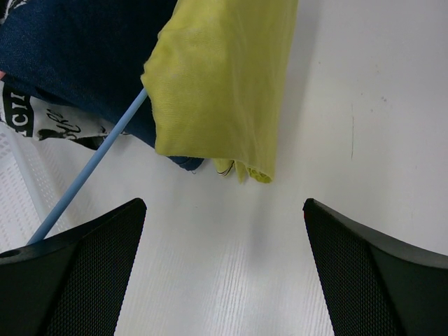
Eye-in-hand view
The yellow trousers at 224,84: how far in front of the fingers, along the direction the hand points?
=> About 1.9 in.
